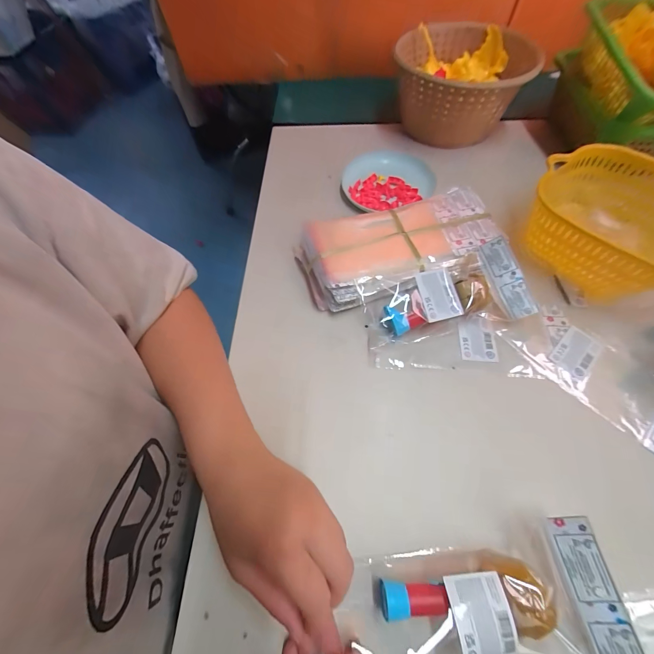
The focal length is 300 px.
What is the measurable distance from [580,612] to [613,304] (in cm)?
32.0

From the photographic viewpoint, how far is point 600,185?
1.372 feet

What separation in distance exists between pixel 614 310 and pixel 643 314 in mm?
26

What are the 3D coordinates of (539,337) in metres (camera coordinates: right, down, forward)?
(0.252, 0.012, 0.350)

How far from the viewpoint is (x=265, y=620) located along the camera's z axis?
0.791 feet

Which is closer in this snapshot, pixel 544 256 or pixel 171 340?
pixel 171 340

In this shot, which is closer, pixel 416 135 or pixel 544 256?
pixel 544 256

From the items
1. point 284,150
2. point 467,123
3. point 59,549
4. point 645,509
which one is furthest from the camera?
point 284,150

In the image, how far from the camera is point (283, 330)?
37.9cm

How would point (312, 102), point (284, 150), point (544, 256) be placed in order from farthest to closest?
1. point (312, 102)
2. point (284, 150)
3. point (544, 256)

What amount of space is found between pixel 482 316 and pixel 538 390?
0.099 metres

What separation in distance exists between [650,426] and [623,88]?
1.406 ft

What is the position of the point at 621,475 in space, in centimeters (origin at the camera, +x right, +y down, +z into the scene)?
(27.6, 13.9, 27.7)

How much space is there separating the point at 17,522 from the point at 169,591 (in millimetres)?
160

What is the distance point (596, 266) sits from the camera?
33.3 cm

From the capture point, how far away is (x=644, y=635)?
0.749 feet

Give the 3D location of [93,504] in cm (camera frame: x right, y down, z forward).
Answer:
(-13.8, 10.5, 17.4)

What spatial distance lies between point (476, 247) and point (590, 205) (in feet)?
0.731

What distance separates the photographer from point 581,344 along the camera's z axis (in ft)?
1.127

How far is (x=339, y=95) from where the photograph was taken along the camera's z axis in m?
0.714

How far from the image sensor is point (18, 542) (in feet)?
0.468

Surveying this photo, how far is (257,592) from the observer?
0.201 m

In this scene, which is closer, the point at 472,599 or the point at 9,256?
the point at 9,256
